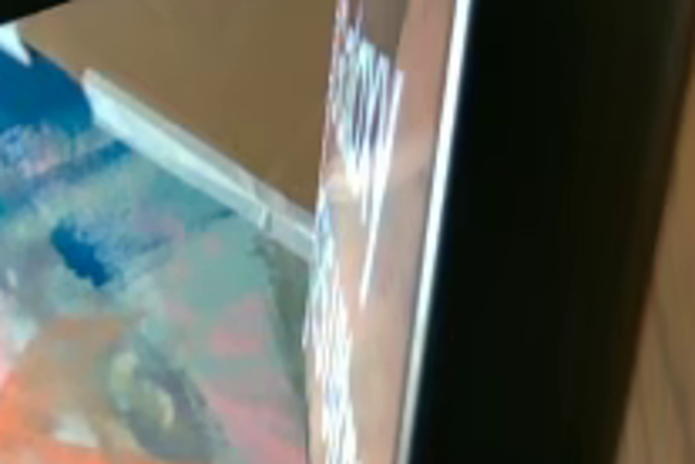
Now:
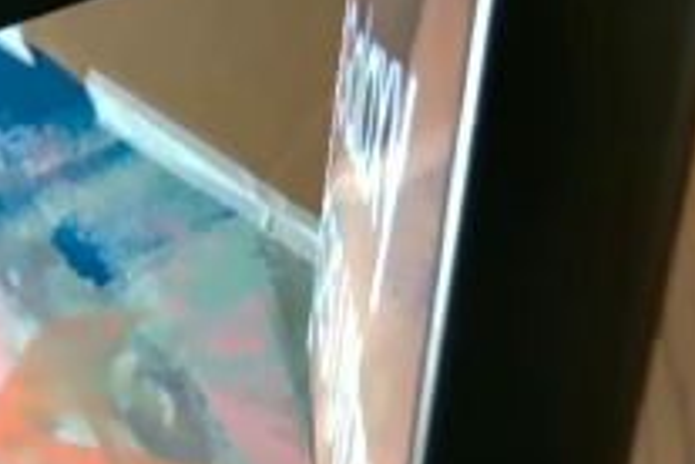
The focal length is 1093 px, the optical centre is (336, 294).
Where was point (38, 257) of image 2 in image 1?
[36, 258]
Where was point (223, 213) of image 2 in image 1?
[221, 212]
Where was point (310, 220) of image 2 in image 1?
[307, 219]
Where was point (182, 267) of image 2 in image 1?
[180, 267]
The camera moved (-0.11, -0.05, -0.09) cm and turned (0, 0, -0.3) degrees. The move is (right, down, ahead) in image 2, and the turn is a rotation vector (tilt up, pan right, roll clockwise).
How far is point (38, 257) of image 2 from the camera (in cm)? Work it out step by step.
Match in image 1: (36, 258)
Lens distortion: small
Corrected for the turn = (36, 258) rotated by (0, 0, 0.3) degrees = (36, 256)
Disparity in x = 36 − 38 = -2 px, too small to triangulate
Depth ≈ 93.8 cm
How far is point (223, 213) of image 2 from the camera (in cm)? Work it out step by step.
Match in image 1: (221, 212)
Lens distortion: small
Corrected for the turn = (221, 212) rotated by (0, 0, 0.3) degrees = (221, 211)
Disparity in x = 221 − 223 = -2 px, too small to triangulate
Depth ≈ 87.5 cm
